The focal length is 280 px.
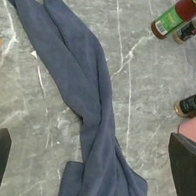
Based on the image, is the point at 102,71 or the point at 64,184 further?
the point at 102,71

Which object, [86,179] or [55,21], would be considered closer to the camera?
[86,179]

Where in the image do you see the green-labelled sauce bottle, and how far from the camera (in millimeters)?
(176, 14), 653 millimeters

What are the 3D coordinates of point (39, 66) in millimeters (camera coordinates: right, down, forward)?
(-100, -54, 487)

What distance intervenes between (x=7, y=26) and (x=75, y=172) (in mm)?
268

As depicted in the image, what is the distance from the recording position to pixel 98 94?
51.8cm

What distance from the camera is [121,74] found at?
59.4cm

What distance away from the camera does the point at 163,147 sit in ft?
1.907

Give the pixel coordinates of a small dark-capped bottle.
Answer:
[193, 27]

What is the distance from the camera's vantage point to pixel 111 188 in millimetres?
455

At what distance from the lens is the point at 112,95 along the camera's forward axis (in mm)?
556

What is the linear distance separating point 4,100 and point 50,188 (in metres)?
0.150

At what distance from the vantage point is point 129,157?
52.4cm

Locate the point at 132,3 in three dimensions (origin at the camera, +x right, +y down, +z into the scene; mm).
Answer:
(87, -234, 709)

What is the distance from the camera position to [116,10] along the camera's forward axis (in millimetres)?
663

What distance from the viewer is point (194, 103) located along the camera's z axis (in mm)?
609

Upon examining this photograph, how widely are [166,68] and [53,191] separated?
16.37 inches

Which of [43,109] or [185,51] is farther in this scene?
[185,51]

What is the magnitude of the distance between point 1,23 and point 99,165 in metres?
0.285
